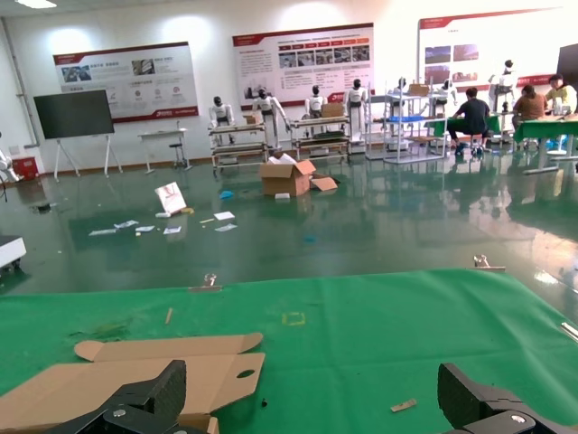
[request] For this photo, is the spot at (244, 270) or the spot at (173, 69) closer to the camera?
[reply] The spot at (244, 270).
[request] Please determine whether the spot at (129, 128) is closer to the camera than the spot at (252, 228).
[reply] No.
[request] How far does the camera sit from the spot at (176, 281)? I need it in feet. No need to be exact. Say it as you would aloud.
[reply] Eight feet.
[request] Okay, the spot at (195, 241) versus the spot at (216, 182): which one's closer to the camera?
[reply] The spot at (195, 241).
